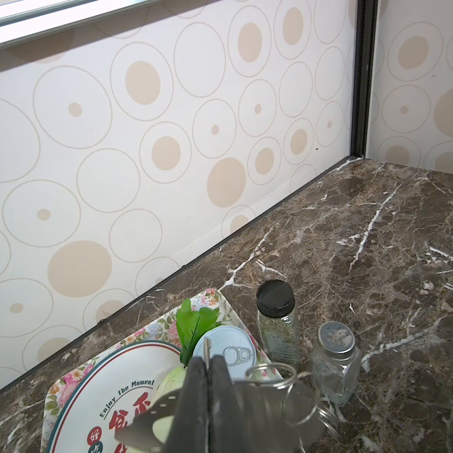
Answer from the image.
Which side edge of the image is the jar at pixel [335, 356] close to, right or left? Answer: right
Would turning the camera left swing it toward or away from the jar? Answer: away from
